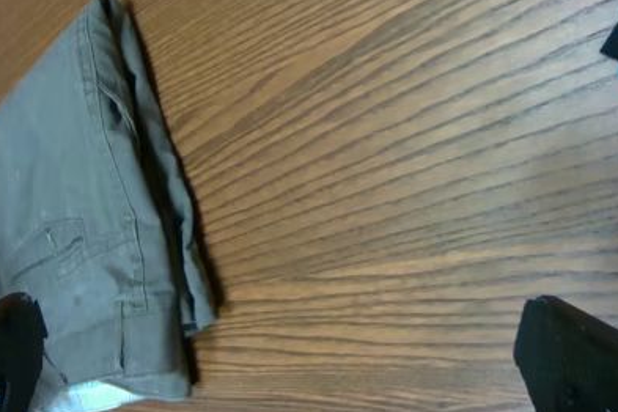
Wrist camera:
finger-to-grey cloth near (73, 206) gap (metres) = 0.359
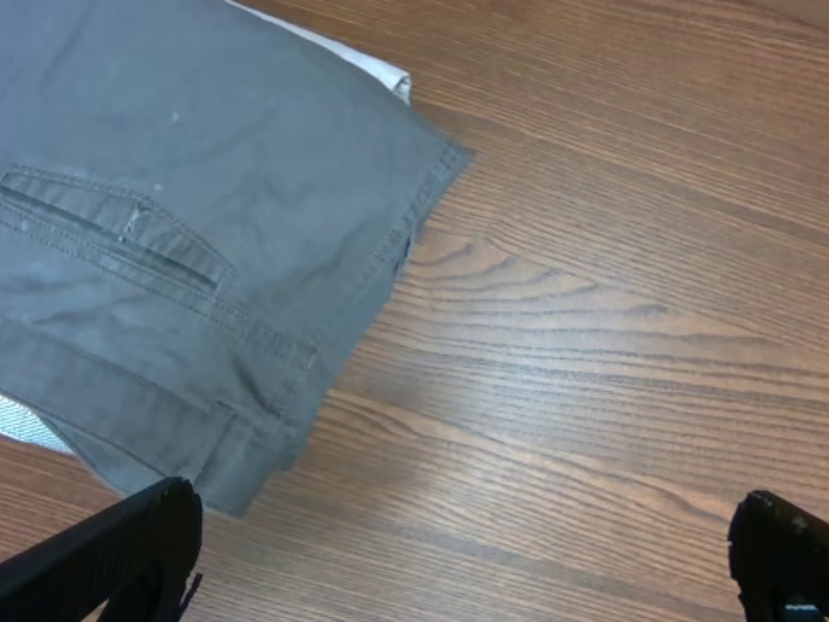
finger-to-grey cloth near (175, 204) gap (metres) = 0.285
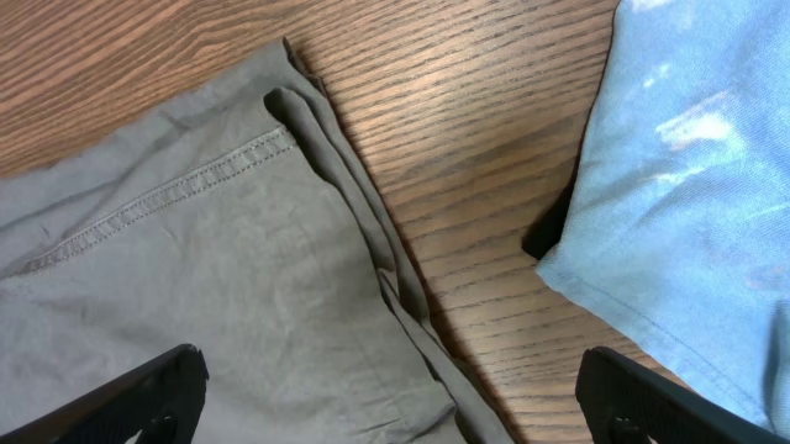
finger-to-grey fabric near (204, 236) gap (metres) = 0.161
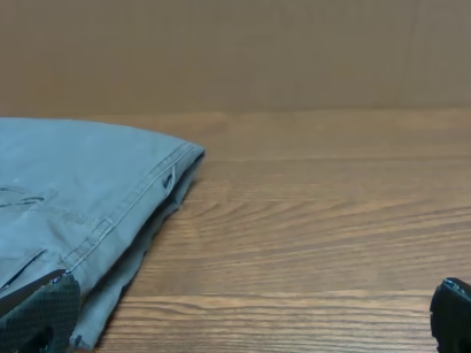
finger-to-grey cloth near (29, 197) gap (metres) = 0.287
